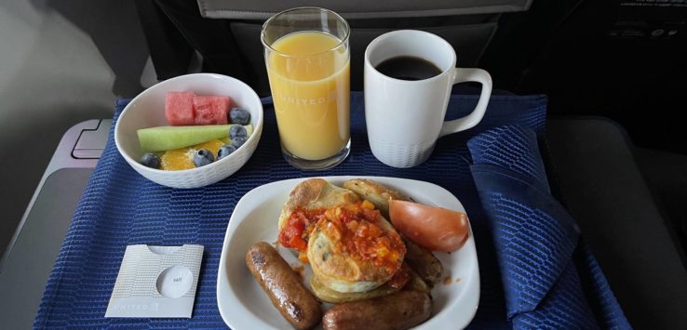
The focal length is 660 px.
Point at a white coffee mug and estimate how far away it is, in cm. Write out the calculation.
Position in the image: (414, 99)
Opposite edges: (395, 166), (433, 34)
Span in pixels = √((433 - 395)² + (166 - 34)²) = 137 px
Actual span ≈ 10.4 cm
Distance = focal length · actual span / span in pixels = 660 · 10.4 / 137 = 50.1 cm
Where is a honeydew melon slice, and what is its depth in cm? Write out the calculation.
Position in the image: (181, 136)
Opposite edges: (139, 141), (252, 127)
Span in pixels = √((252 - 139)² + (141 - 127)²) = 114 px
Actual span ≈ 9.2 cm
Distance = focal length · actual span / span in pixels = 660 · 9.2 / 114 = 53.3 cm
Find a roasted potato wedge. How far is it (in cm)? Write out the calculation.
Position in the image: (347, 296)
Opposite edges: (313, 292), (397, 290)
Span in pixels = √((397 - 313)² + (292 - 290)²) = 84 px
Actual span ≈ 5.8 cm
Distance = focal length · actual span / span in pixels = 660 · 5.8 / 84 = 45.6 cm
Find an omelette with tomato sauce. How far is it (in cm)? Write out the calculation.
Position in the image: (340, 237)
Opposite edges: (289, 198), (393, 276)
Span in pixels = √((393 - 289)² + (276 - 198)²) = 130 px
Actual span ≈ 8.9 cm
Distance = focal length · actual span / span in pixels = 660 · 8.9 / 130 = 45.2 cm
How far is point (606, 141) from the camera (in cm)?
64.0
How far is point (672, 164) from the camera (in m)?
0.705
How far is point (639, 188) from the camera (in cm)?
60.6
